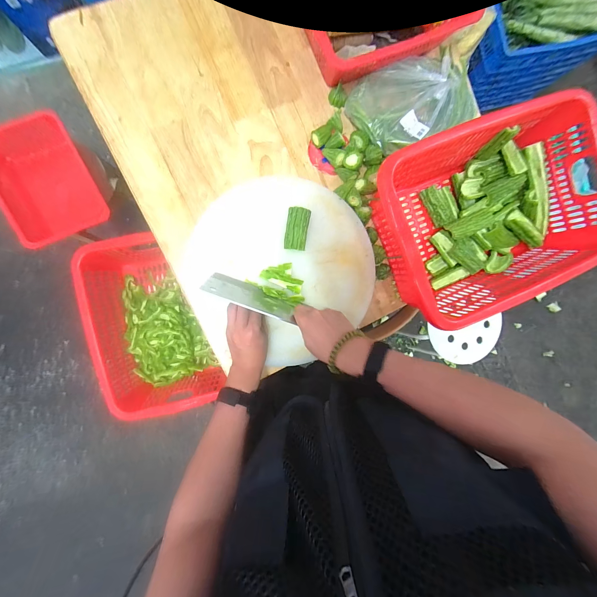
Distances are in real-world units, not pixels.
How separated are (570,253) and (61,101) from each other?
5.766ft

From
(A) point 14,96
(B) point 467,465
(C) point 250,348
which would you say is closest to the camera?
(B) point 467,465

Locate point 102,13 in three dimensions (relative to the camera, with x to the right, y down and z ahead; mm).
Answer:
(-360, -524, 471)

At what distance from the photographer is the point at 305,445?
0.972 feet

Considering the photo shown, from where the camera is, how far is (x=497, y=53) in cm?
100.2

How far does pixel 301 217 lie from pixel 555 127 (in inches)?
20.57

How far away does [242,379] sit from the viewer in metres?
0.443

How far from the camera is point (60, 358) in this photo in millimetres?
1073

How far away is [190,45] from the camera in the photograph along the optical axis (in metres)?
0.495

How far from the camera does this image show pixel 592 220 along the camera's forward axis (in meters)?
0.527

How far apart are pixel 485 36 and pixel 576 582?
154.5 centimetres

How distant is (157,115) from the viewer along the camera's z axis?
499mm

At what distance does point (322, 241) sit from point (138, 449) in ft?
4.232

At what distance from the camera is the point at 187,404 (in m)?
0.682

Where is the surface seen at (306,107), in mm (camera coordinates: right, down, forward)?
(17, -398, 535)

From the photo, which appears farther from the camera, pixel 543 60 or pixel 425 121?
pixel 543 60

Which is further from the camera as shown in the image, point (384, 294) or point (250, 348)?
point (384, 294)

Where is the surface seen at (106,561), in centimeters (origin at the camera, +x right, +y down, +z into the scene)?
(-80.7, 110.8, 108.2)

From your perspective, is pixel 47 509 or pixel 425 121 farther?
pixel 47 509

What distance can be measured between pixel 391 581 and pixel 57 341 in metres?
1.394

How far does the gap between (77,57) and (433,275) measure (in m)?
0.821

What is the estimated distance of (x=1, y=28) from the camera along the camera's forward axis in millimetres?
922

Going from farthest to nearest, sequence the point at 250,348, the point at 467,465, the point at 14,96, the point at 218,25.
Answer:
the point at 14,96 → the point at 218,25 → the point at 250,348 → the point at 467,465
